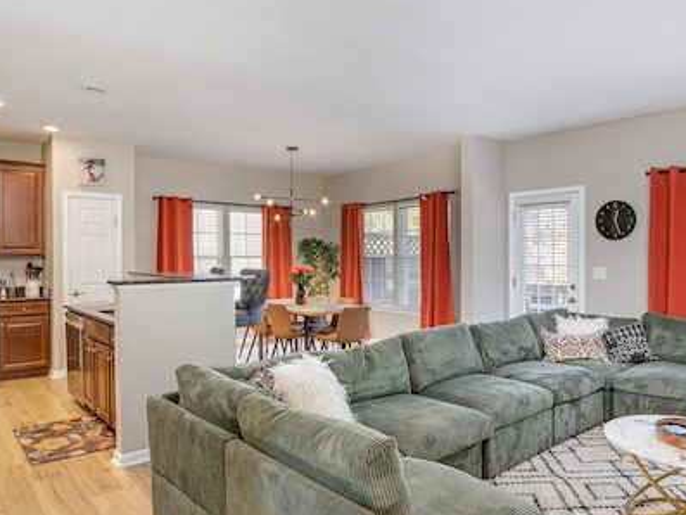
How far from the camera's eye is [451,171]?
7.09 meters

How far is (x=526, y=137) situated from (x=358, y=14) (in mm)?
3731

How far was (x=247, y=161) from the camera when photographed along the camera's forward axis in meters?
7.78

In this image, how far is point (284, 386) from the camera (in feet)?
8.19

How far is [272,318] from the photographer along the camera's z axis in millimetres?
6321

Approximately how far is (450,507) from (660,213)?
436cm

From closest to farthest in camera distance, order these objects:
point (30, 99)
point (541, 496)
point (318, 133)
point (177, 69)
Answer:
point (541, 496)
point (177, 69)
point (30, 99)
point (318, 133)

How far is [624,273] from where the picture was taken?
5.35 m

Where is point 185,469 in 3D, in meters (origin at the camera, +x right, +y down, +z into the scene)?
(-0.69, 0.94, 2.39)

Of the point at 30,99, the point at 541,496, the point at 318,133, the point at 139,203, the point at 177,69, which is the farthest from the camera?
the point at 139,203

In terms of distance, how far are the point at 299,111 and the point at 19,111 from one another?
261 cm

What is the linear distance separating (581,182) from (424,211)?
219cm

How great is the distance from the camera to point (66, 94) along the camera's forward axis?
466cm

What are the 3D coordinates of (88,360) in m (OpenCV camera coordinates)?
(-2.10, 0.85, 4.53)

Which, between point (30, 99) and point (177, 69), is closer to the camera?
point (177, 69)

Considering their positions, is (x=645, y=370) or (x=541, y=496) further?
(x=645, y=370)

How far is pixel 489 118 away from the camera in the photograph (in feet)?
17.6

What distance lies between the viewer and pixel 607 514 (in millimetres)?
2745

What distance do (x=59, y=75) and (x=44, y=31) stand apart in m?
0.83

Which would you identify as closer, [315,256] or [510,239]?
[510,239]

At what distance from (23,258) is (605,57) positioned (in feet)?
21.4

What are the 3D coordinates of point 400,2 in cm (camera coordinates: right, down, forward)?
(32, -140, 293)

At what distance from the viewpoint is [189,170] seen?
777 centimetres
